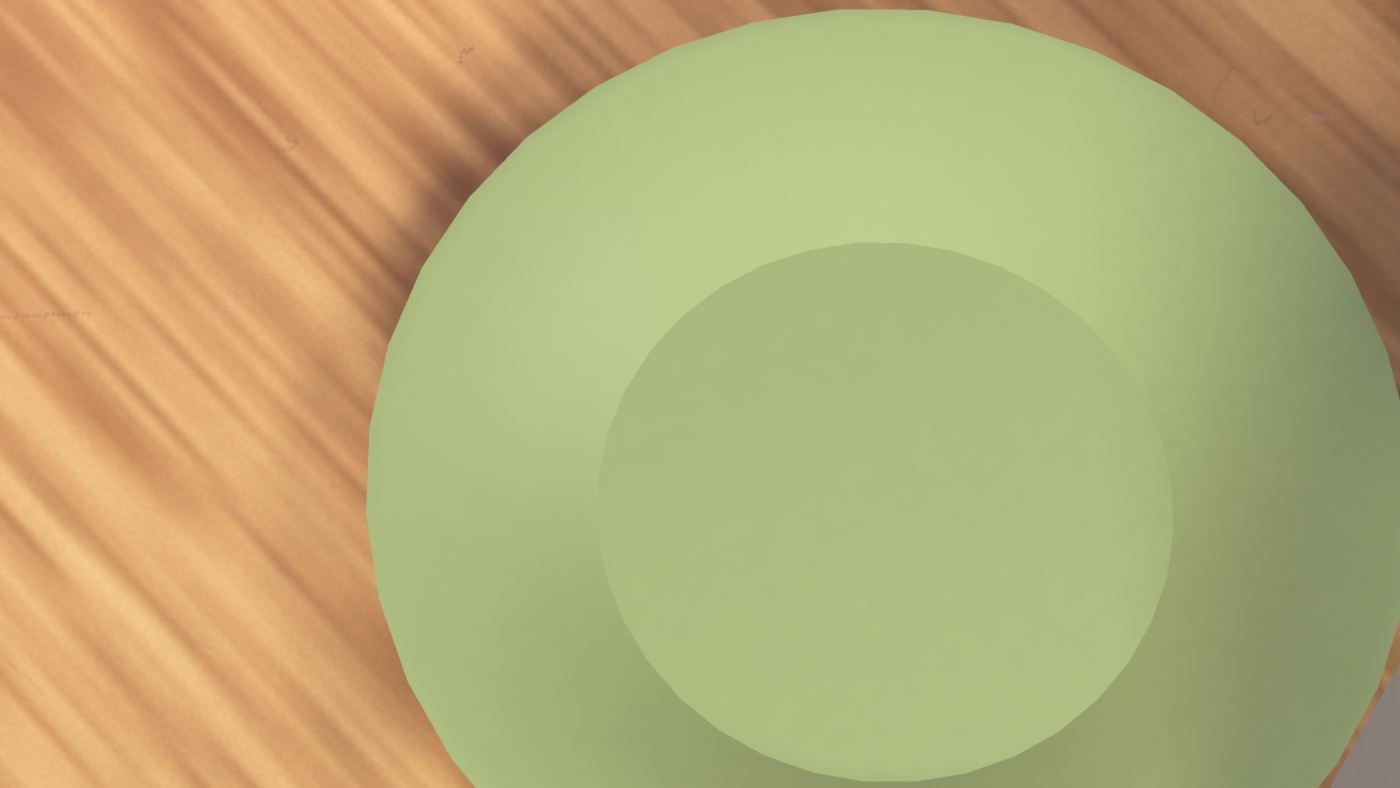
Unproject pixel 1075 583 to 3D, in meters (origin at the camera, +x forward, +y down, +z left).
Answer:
(0.592, 0.030, -0.059)

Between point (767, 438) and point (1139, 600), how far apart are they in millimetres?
64

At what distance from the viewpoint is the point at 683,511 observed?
59.6cm

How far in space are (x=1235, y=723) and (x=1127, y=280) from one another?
0.077 meters

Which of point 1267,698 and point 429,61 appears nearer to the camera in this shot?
point 1267,698

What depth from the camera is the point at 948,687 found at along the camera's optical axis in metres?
0.586

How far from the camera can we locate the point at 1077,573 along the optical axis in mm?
593

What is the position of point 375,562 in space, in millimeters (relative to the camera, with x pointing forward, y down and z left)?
(578, 26, 50)

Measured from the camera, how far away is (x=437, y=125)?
626 mm

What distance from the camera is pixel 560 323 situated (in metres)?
0.601

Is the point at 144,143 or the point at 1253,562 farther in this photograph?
the point at 144,143

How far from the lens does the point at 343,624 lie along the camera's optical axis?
59.3 cm

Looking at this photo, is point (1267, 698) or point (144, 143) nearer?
point (1267, 698)

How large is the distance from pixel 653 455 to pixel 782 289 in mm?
35

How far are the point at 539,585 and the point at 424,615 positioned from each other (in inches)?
0.79

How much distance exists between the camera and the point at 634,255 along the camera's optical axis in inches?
23.89

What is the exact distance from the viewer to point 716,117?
611mm
